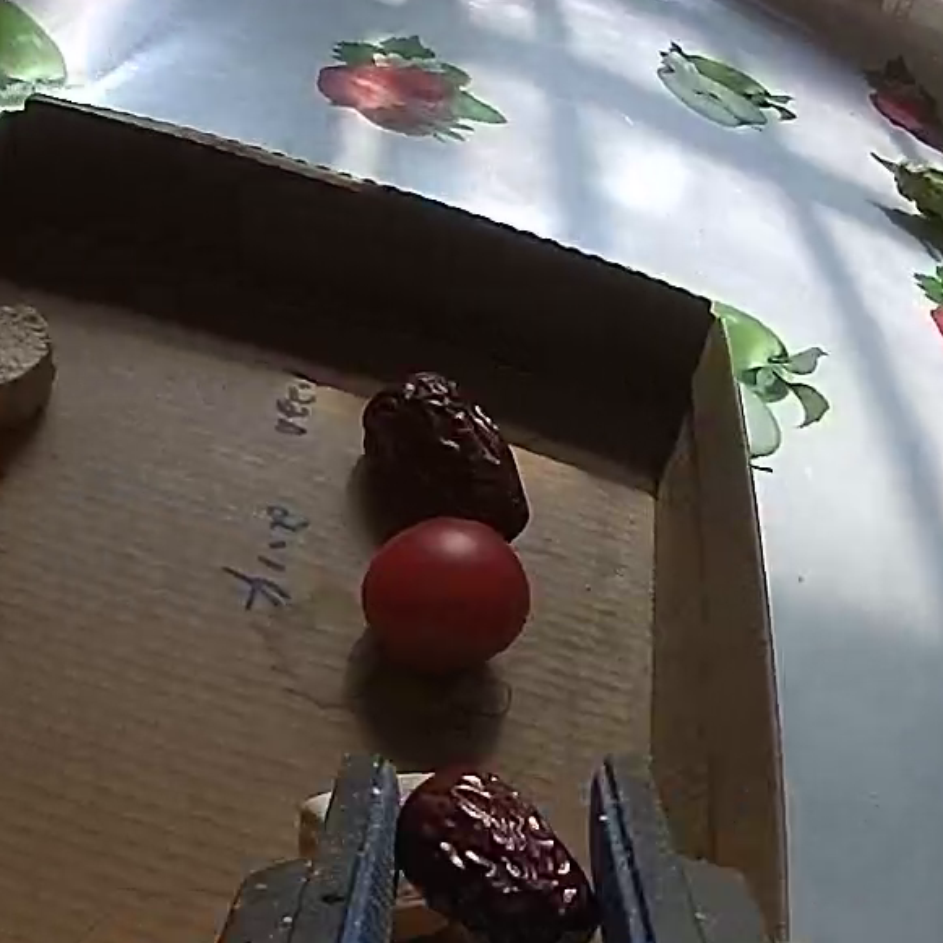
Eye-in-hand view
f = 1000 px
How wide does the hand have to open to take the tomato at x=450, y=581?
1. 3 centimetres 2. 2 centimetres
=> 1
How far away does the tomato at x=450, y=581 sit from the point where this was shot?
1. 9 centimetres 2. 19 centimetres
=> 2
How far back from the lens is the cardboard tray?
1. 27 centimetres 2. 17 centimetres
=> 2
